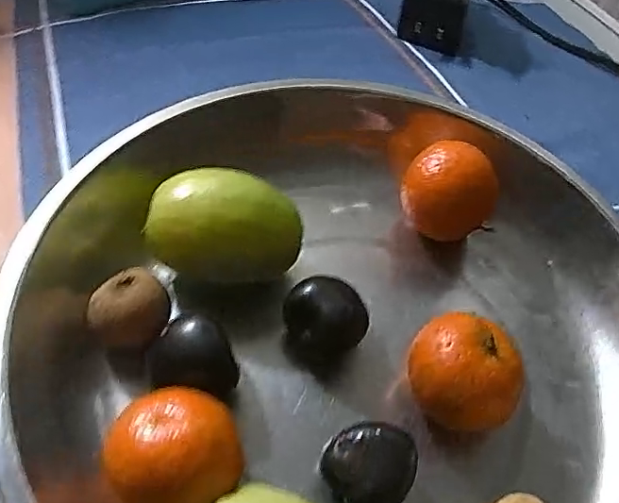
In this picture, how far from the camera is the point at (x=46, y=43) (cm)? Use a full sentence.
The point at (x=46, y=43) lies at roughly 30.5cm from the camera.

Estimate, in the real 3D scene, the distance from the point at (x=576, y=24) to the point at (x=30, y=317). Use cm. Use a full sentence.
A straight line from the point at (x=576, y=24) to the point at (x=30, y=317) would be 53.5cm long.

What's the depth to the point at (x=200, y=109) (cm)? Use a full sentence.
Relative to the camera, the point at (x=200, y=109) sits at a depth of 21.8cm.

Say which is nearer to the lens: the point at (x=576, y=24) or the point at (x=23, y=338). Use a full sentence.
Between the point at (x=576, y=24) and the point at (x=23, y=338), the lens is nearest to the point at (x=23, y=338).

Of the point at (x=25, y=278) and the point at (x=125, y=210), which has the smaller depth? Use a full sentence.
When the point at (x=25, y=278) and the point at (x=125, y=210) are compared by distance to the camera, the closer is the point at (x=25, y=278).

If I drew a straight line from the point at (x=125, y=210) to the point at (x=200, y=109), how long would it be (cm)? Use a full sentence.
As the crow flies, the point at (x=125, y=210) to the point at (x=200, y=109) is 5.1cm.

